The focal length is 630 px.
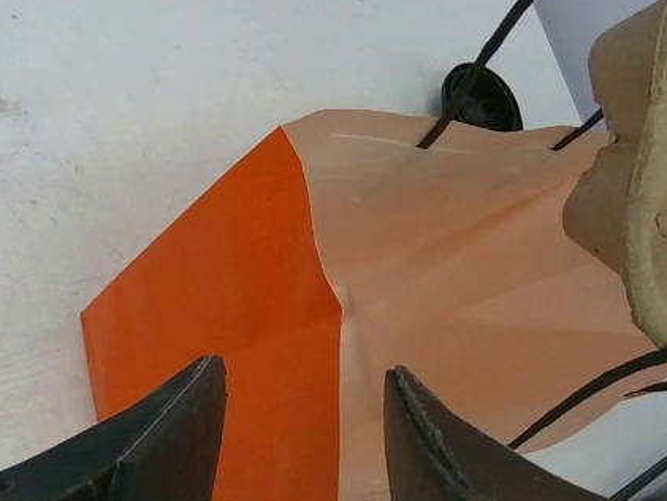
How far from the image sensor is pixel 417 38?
646 millimetres

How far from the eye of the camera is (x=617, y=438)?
0.609m

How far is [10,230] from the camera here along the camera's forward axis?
0.382m

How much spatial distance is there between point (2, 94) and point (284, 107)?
21.2 centimetres

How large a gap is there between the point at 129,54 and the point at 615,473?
57.2cm

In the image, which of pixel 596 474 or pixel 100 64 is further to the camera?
pixel 596 474

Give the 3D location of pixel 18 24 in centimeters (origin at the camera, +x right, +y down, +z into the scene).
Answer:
(-21.4, -15.3, 42.9)

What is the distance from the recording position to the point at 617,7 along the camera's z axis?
772mm

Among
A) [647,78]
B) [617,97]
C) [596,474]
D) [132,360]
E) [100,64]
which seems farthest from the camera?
[596,474]

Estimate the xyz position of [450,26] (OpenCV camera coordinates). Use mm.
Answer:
(124, -236, 681)

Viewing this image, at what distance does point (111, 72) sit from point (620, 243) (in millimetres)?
405

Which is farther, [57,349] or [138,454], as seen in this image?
[57,349]

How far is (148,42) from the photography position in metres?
0.479

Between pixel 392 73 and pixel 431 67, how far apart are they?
57 millimetres

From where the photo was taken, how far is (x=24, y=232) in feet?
1.268

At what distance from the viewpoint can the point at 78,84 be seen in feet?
1.439

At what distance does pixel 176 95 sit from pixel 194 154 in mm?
48

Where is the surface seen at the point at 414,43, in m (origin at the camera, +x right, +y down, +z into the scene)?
(0.080, -0.205, 0.640)

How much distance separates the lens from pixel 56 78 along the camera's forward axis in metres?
0.432

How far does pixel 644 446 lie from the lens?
0.626 metres

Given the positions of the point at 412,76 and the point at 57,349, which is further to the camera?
the point at 412,76

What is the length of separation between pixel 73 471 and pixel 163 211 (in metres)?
0.376

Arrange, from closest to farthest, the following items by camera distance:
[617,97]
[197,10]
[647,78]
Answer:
[647,78]
[617,97]
[197,10]
